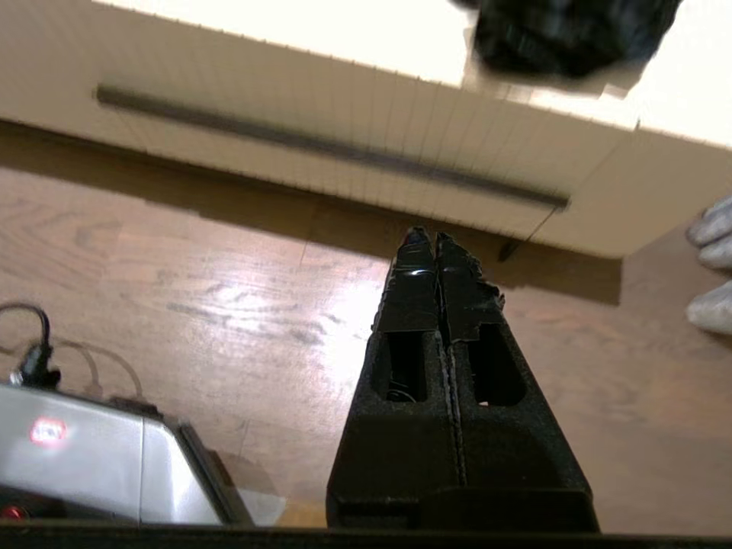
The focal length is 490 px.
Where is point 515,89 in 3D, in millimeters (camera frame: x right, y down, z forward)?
(139, -171, 455)

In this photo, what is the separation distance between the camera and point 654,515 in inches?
28.90

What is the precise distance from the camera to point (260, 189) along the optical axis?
879 mm

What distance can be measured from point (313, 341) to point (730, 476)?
700 millimetres

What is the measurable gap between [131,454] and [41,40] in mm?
458

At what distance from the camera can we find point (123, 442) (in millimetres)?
517

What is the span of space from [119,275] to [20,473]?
0.384 meters

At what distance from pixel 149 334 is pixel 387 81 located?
0.563m

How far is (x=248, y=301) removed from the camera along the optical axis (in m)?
0.821

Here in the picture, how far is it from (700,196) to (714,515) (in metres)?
0.536

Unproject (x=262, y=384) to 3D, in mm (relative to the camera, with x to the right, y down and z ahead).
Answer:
(-160, 173, 781)

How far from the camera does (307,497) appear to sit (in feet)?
2.396

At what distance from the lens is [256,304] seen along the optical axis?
81.9 cm

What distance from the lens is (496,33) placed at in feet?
1.374

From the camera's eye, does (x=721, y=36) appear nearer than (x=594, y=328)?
Yes

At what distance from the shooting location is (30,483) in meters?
0.505

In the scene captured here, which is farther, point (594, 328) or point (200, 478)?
point (594, 328)

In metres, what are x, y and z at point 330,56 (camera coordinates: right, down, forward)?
(-0.033, -0.206, 0.472)

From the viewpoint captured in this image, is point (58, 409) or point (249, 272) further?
point (249, 272)

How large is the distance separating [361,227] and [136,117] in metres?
0.376

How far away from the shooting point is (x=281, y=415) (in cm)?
76.8
